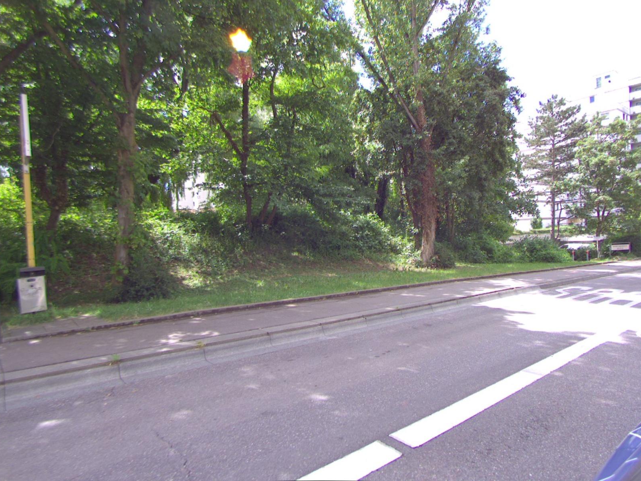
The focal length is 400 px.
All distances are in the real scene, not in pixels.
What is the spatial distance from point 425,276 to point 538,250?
15022mm

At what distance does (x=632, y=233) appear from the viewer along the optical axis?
2833 centimetres

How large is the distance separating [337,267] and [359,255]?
2159 millimetres

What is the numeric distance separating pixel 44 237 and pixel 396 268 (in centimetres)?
1106

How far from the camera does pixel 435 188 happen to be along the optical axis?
53.2 ft

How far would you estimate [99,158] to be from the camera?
34.2 ft

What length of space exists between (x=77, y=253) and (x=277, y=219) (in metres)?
8.33

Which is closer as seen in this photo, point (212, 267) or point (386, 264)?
point (212, 267)

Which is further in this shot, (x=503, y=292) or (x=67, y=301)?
(x=503, y=292)

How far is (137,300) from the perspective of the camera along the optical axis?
8443 millimetres

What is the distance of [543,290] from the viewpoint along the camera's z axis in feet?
36.8

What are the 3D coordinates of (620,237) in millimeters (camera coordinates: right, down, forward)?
(21917, -201, 28903)

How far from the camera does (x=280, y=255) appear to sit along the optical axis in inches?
592

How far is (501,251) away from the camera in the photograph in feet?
79.6

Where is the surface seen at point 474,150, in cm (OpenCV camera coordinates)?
(638, -357, 1640)

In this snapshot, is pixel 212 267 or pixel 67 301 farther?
pixel 212 267

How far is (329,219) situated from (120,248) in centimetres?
920

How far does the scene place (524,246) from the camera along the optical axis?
81.6ft

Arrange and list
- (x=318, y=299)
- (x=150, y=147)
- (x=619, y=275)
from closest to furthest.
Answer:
(x=318, y=299)
(x=150, y=147)
(x=619, y=275)

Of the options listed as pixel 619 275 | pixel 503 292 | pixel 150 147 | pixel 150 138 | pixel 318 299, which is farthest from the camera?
pixel 619 275

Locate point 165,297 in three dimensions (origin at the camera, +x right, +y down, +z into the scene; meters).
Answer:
(-3.60, 1.26, 9.28)

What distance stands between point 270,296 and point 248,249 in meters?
6.54

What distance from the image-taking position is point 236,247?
14651 millimetres
